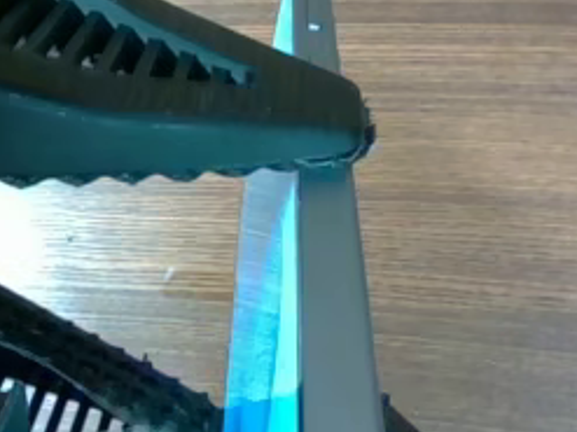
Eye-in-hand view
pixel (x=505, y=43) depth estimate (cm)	42
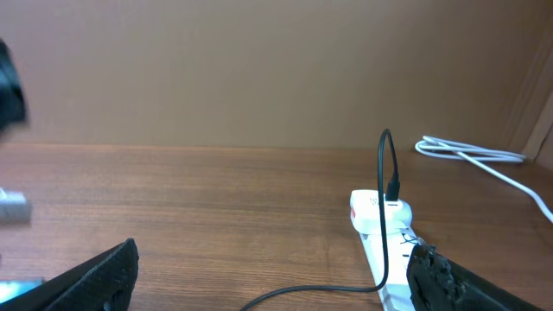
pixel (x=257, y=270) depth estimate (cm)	33
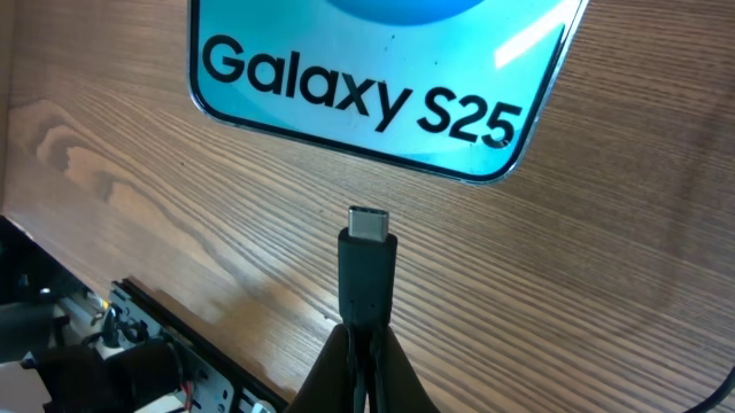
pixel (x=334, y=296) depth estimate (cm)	34
